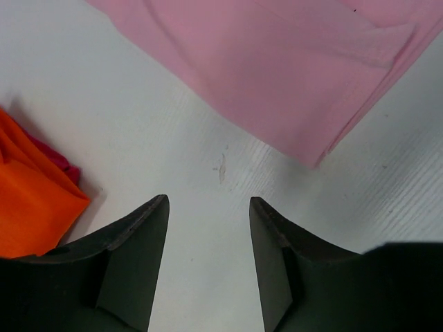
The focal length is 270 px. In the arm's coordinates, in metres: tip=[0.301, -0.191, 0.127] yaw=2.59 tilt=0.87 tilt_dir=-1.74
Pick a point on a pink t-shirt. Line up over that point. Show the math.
Pink t-shirt: pixel (277, 69)
Spot straight below the gripper: (262, 177)
Offset right in the image ≈ 0.013 m
Offset up in the image ≈ 0.095 m
Image right, in the arm's axes = (cos(yaw), sin(yaw)) = (cos(2.59), sin(2.59)) = (-0.852, 0.524)
Image up, in the arm's axes = (-sin(yaw), cos(yaw)) = (-0.524, -0.852)
Move = offset right · image right + offset up · image up = 0.013 · (-0.852, 0.524) + 0.095 · (-0.524, -0.852) = (-0.061, -0.074) m
Target = tip + move = (0.301, -0.191) + (-0.061, -0.074) = (0.240, -0.265) m
Distance to move = √((-0.061)² + (-0.074)²) = 0.096 m
Lined up before the move (within 0.02 m)? 0.096 ≥ 0.02, so no
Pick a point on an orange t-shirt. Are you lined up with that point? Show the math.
Orange t-shirt: pixel (28, 215)
Spot straight below the gripper: (262, 177)
Offset right in the image ≈ -0.252 m
Offset up in the image ≈ -0.050 m
Image right, in the arm's axes = (cos(yaw), sin(yaw)) = (cos(2.59), sin(2.59)) = (-0.852, 0.524)
Image up, in the arm's axes = (-sin(yaw), cos(yaw)) = (-0.524, -0.852)
Move = offset right · image right + offset up · image up = -0.252 · (-0.852, 0.524) + (-0.050) · (-0.524, -0.852) = (0.241, -0.089) m
Target = tip + move = (0.301, -0.191) + (0.241, -0.089) = (0.542, -0.280) m
Distance to move = √(0.241² + (-0.089)²) = 0.257 m
Lined up (within 0.02 m)? 0.257 ≥ 0.02, so no
